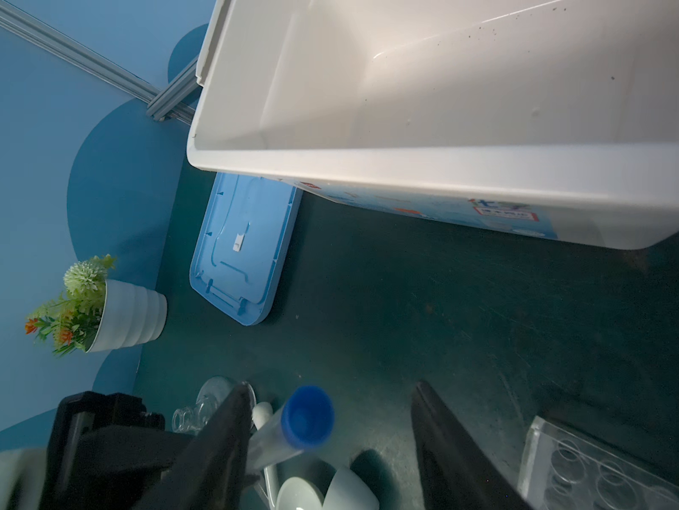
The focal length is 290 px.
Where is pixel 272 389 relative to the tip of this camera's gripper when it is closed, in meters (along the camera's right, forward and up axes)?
(-0.079, 0.270, -0.113)

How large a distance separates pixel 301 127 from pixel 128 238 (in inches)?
24.00

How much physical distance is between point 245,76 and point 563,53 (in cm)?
26.5

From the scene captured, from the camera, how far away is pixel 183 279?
23.08 inches

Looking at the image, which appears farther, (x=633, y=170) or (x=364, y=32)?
(x=364, y=32)

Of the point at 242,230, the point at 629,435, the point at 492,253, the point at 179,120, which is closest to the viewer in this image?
the point at 629,435

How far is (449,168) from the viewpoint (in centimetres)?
8.9

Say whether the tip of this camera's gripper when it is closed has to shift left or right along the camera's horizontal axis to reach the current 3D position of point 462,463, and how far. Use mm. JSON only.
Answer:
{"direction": "right", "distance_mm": 32}

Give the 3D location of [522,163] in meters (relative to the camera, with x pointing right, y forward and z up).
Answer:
(0.049, 0.077, 0.023)

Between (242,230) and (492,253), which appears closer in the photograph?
(492,253)

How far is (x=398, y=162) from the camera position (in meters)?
0.101

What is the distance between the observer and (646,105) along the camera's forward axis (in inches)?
7.50

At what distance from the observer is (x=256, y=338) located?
405 mm

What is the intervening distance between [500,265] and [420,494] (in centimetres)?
18.1

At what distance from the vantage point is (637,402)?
18.0 centimetres

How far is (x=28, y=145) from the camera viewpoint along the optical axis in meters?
0.528

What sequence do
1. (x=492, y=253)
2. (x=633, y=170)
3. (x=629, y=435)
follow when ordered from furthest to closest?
(x=492, y=253) > (x=629, y=435) > (x=633, y=170)

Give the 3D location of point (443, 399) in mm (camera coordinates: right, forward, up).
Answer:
(83, 244, -108)

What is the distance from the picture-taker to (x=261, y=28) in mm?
250

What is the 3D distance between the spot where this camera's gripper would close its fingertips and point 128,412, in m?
0.153

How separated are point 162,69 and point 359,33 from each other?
1.838ft

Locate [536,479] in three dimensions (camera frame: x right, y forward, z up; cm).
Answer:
(11.0, 17.6, -11.8)

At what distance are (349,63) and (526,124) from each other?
0.201 meters

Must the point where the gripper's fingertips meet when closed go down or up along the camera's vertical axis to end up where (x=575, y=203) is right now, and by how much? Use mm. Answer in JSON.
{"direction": "up", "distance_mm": 55}

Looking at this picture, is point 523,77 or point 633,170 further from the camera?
point 523,77

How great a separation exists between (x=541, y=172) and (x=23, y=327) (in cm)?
84.0

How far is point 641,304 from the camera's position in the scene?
18.4 cm
